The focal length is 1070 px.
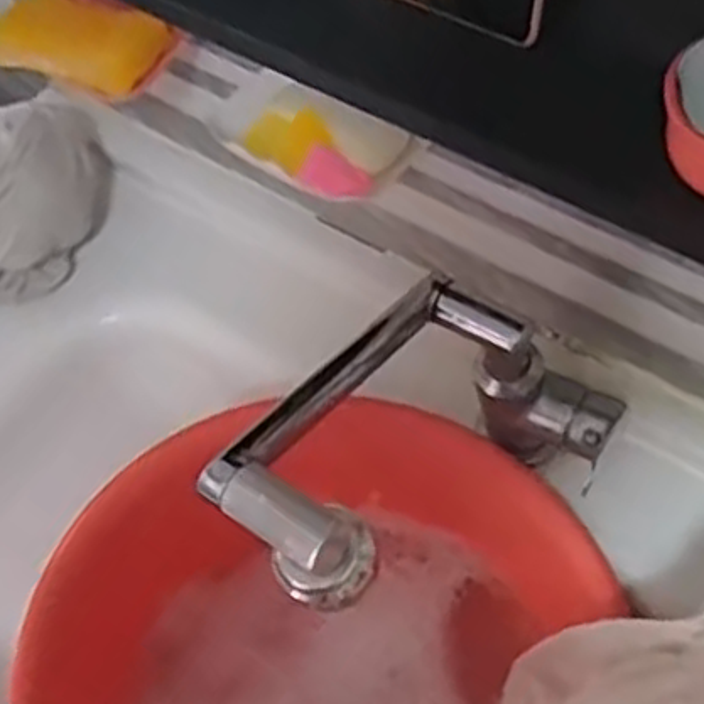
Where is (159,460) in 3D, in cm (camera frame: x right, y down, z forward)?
(-12.3, 6.9, 68.4)

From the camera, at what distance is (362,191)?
2.132ft

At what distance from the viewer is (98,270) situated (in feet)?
2.939

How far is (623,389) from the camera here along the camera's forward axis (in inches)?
28.11

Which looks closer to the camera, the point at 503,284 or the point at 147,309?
the point at 503,284

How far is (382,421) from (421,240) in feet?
0.438

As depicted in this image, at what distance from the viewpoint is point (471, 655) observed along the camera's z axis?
0.701 meters

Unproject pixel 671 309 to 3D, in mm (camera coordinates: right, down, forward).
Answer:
(194, -26, 643)

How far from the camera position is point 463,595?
0.724 metres

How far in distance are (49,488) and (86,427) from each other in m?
0.054

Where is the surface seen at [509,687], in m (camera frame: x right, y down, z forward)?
(0.103, 0.220, 0.682)

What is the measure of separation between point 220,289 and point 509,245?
0.264 m

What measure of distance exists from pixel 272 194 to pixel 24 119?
0.224m

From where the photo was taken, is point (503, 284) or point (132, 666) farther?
point (503, 284)

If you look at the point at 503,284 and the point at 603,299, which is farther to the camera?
the point at 503,284

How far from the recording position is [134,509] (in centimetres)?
67.9

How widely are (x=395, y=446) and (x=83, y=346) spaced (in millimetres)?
269

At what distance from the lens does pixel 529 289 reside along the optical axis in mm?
738

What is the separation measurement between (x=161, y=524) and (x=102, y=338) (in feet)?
0.718

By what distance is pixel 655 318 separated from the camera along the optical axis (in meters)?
0.654

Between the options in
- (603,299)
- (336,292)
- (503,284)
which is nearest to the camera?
(603,299)

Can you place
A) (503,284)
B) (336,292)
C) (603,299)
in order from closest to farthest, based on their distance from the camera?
(603,299), (503,284), (336,292)

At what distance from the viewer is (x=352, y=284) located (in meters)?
0.832
